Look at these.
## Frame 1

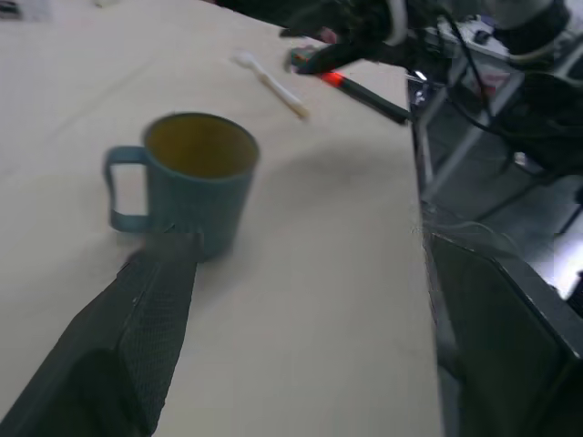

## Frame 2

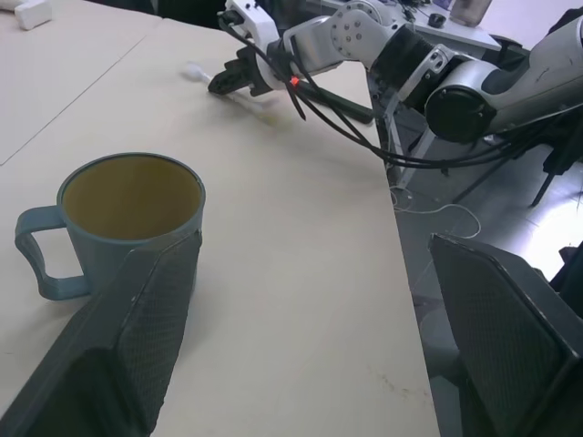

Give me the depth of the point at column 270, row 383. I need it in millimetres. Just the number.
230
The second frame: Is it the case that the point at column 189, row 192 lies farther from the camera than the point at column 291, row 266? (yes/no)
No
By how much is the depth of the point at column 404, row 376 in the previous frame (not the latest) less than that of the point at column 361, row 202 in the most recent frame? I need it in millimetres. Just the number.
126
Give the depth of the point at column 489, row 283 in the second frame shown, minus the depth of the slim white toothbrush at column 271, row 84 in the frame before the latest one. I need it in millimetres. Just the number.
-436
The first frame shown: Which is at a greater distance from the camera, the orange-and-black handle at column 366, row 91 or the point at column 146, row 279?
orange-and-black handle at column 366, row 91
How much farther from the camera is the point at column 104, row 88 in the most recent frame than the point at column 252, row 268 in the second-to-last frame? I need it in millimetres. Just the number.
166
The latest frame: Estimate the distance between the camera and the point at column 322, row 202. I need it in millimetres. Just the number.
367
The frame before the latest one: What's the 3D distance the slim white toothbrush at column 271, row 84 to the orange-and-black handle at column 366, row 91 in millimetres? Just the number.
145
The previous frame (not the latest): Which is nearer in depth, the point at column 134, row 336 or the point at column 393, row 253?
point at column 134, row 336
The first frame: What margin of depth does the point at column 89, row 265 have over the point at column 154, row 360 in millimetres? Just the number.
184
